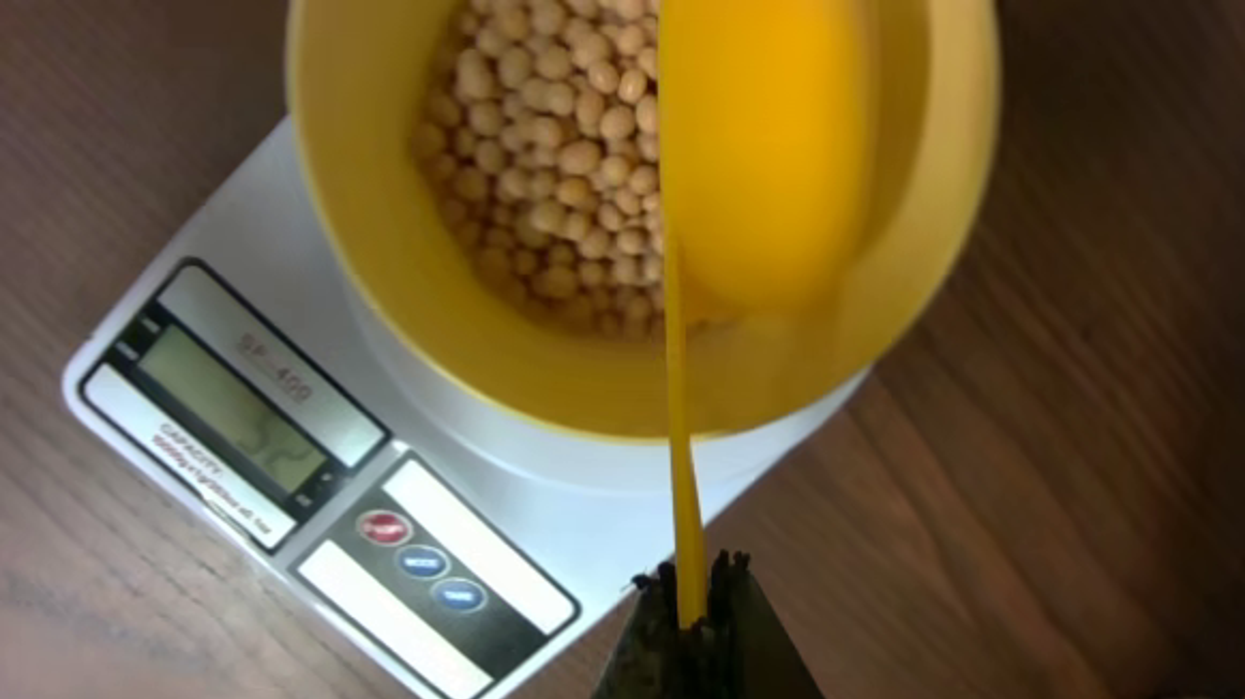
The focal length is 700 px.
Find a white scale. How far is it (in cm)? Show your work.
Location: (459, 526)
Edge pixels: (163, 252), (593, 623)
Span in pixels = √((593 - 163)² + (623 - 252)²) = 568 px
Real span ≈ 15.1 cm
Distance from the camera = focal length · real span / span in pixels = 700 · 15.1 / 568 = 18.6 cm
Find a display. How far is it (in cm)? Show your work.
Location: (178, 363)
Edge pixels: (154, 343), (307, 474)
Span in pixels = √((307 - 154)² + (474 - 343)²) = 201 px
Real span ≈ 5.1 cm
Distance from the camera = focal length · real span / span in pixels = 700 · 5.1 / 201 = 17.8 cm
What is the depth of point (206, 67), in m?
0.18
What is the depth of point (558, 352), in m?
0.14
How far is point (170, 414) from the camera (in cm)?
18.6
